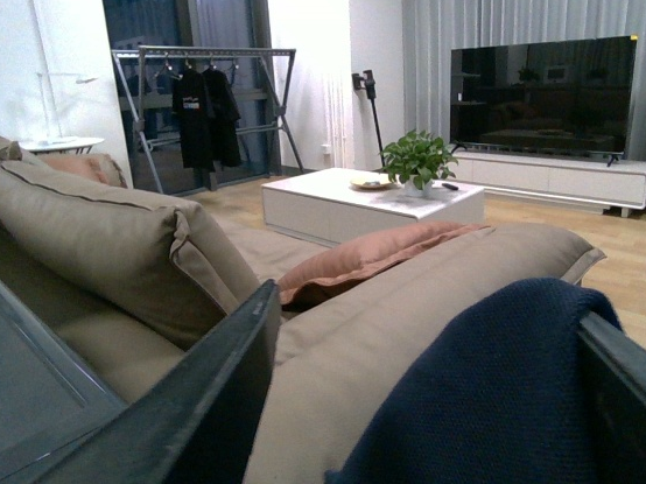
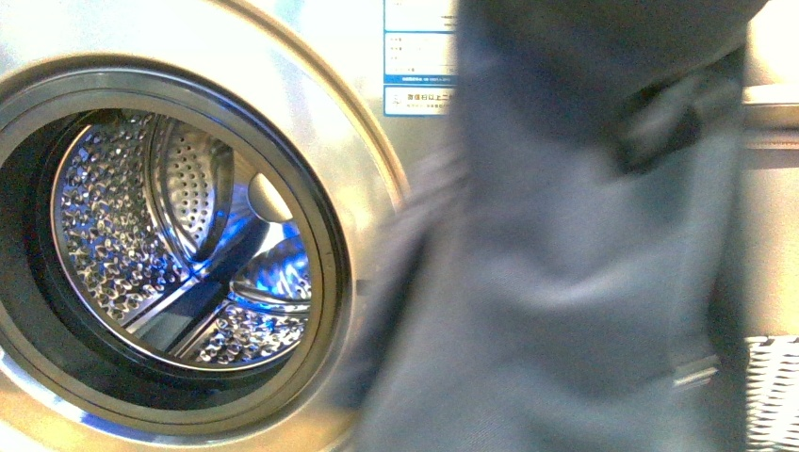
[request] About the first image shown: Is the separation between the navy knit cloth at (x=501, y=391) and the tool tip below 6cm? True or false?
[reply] True.
